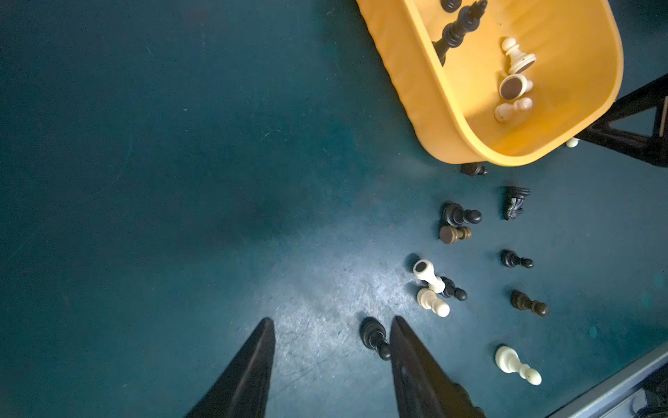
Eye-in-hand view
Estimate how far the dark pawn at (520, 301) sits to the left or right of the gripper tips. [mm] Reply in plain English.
To line the gripper up with the dark pawn at (520, 301), it needs to move 180 millimeters right.
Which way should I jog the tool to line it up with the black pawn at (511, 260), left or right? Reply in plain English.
To bring the tool in line with the black pawn at (511, 260), nudge it right.
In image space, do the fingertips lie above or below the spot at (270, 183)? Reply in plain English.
In the shot, the fingertips are below the spot at (270, 183).
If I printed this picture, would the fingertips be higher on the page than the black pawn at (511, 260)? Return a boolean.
False.
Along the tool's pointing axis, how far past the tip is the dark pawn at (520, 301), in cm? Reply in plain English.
To be level with the dark pawn at (520, 301), the gripper must still advance 9.7 centimeters.
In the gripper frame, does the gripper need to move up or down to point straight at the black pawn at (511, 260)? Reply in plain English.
To aim directly at the black pawn at (511, 260), the end effector must shift, in its own frame, down.
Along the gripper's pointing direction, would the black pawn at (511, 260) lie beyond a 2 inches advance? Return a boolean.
true
